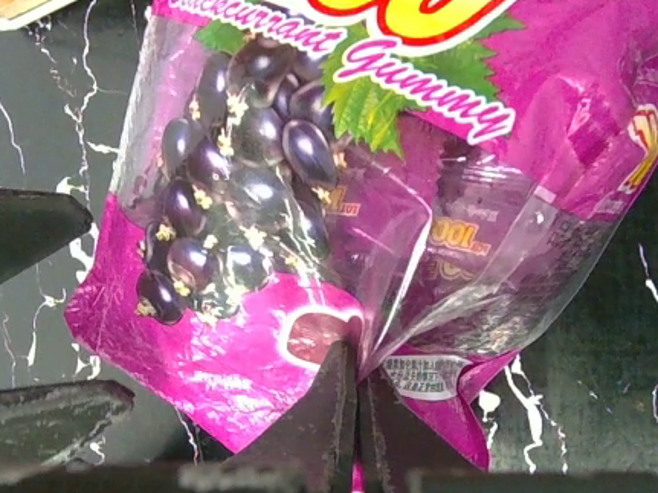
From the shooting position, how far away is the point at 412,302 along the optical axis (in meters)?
0.118

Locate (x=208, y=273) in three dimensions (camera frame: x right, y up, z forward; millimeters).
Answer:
(-28, -7, 141)

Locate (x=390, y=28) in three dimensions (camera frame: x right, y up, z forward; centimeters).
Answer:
(1.1, 3.9, 11.1)

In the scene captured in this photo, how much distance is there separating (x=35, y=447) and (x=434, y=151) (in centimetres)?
11.3

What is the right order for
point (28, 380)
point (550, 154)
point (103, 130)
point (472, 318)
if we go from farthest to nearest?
1. point (28, 380)
2. point (103, 130)
3. point (472, 318)
4. point (550, 154)

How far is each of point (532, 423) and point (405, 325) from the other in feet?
0.297

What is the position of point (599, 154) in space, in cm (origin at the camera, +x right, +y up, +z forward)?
(4.6, 1.6, 10.0)

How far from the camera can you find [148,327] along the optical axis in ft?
0.515

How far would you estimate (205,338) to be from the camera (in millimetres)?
150

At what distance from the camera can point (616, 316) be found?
170 millimetres

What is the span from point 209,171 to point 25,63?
197 mm

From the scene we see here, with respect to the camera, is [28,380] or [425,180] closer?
[425,180]

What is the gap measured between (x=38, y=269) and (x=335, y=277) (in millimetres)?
215

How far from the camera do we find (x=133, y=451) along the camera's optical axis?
10.78 inches

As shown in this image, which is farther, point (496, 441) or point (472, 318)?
point (496, 441)

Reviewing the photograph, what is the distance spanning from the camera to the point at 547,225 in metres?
0.106

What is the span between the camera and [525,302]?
12.0 cm

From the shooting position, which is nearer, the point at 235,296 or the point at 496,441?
the point at 235,296

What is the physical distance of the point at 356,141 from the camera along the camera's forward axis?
110 mm

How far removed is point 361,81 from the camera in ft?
0.359

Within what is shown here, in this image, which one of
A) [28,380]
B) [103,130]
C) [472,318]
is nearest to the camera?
[472,318]

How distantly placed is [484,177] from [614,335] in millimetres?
96

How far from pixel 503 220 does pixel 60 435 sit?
0.369 feet
